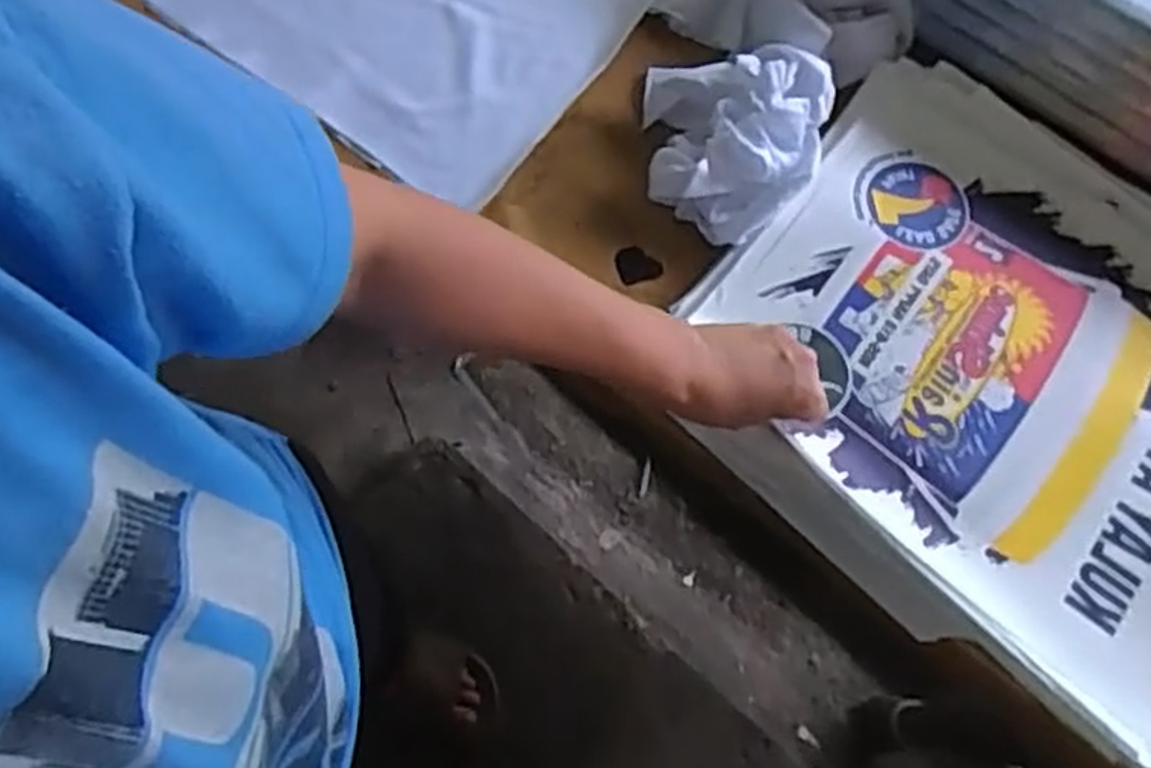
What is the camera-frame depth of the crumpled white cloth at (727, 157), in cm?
74.9
